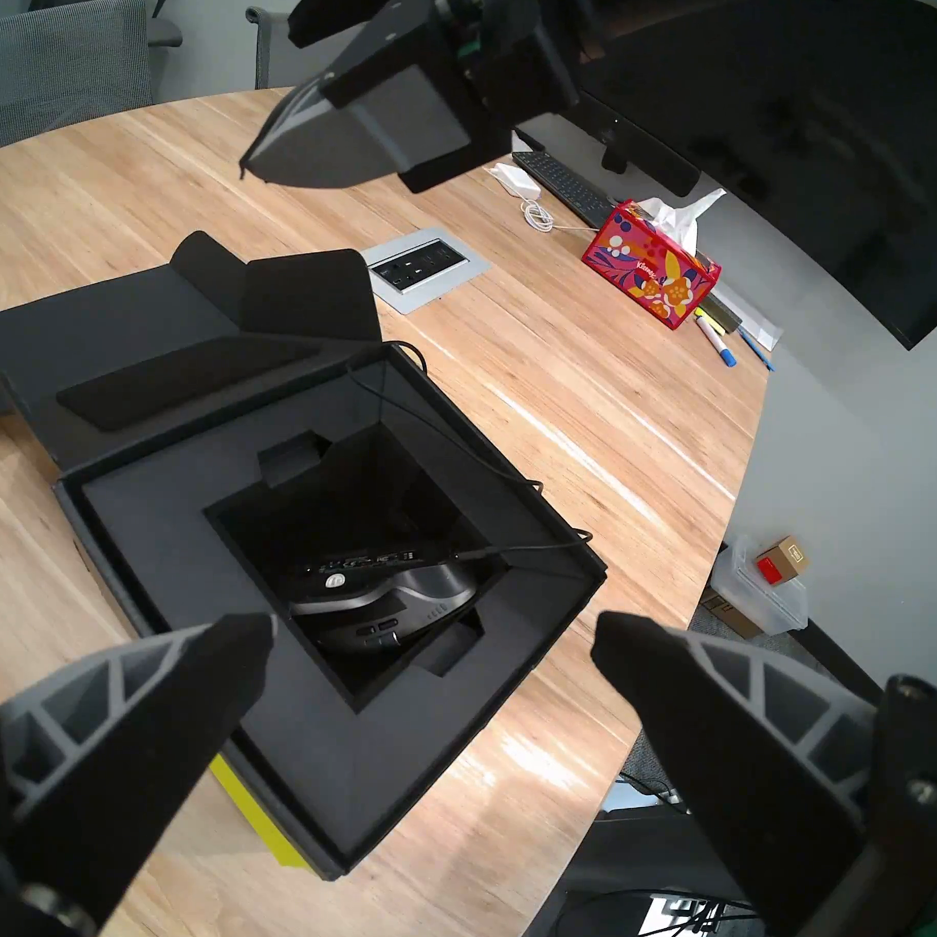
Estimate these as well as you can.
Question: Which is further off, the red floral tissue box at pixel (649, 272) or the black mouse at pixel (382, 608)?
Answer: red floral tissue box

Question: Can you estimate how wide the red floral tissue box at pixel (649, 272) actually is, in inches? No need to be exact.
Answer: 5

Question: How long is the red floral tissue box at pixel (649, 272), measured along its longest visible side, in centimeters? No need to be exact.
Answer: 23

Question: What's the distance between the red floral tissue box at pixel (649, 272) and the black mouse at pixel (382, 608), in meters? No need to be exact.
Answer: 0.88

